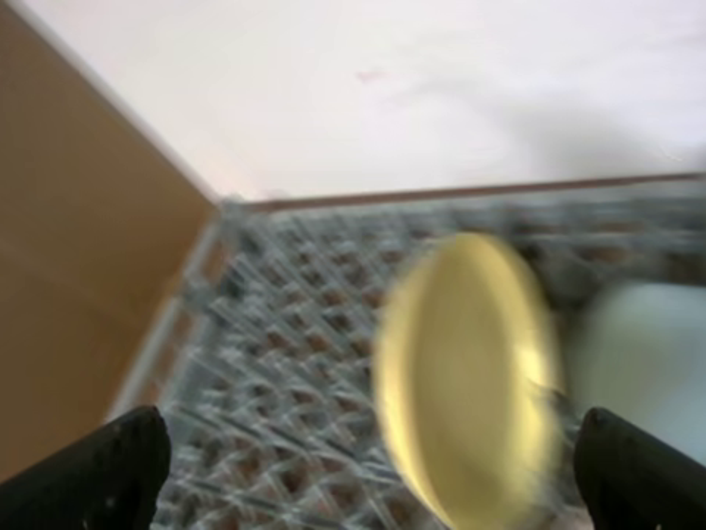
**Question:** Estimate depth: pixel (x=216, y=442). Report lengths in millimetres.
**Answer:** around 484 mm

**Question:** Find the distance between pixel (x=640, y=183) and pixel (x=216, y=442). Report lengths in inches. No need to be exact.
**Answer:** around 19 in

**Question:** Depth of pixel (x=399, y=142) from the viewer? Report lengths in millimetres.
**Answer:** around 514 mm

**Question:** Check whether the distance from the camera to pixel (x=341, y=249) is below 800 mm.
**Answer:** yes

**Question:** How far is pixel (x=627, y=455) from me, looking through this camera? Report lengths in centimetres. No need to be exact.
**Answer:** around 7 cm

